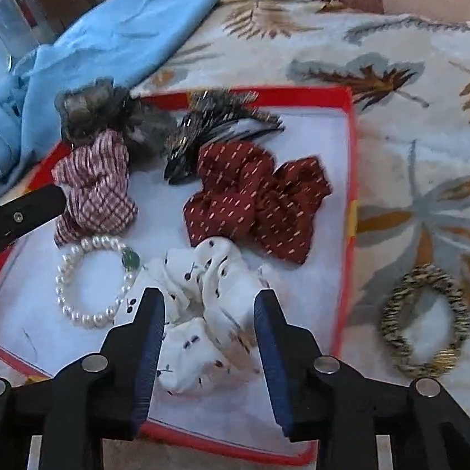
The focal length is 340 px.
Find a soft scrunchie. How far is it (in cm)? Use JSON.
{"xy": [245, 200], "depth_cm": 19.0}
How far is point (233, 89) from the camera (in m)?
0.290
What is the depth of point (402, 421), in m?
0.061
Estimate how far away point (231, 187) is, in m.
0.216
